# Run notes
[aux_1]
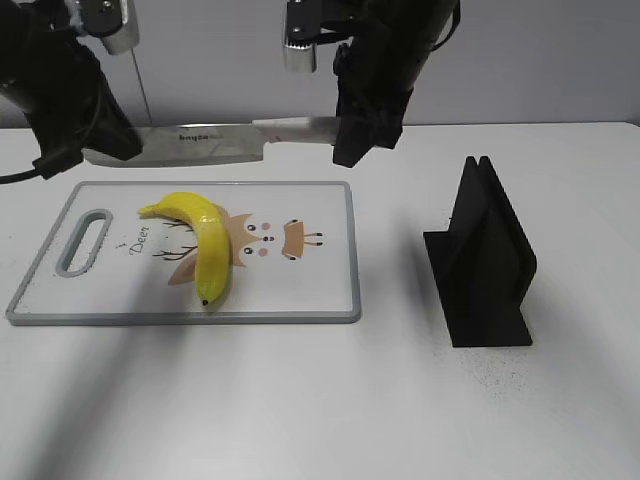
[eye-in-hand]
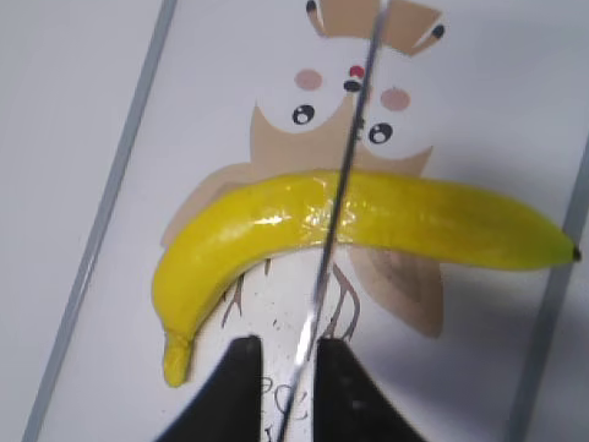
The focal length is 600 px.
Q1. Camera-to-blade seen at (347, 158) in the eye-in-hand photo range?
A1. about 27.8cm

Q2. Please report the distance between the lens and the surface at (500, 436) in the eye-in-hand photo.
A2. about 25.8cm

